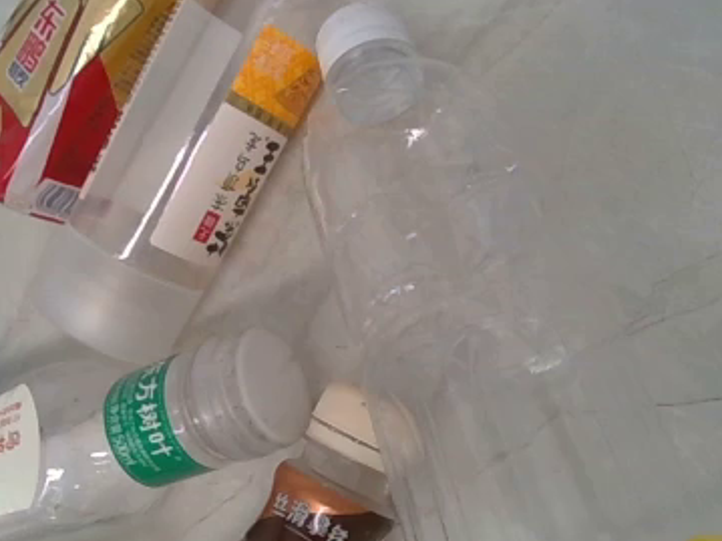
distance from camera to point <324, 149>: 291 mm
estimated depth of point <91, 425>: 250 mm
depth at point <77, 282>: 274 mm
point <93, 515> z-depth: 257 mm
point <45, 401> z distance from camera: 255 mm
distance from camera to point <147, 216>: 267 mm
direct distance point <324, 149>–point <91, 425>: 128 mm
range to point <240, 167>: 272 mm
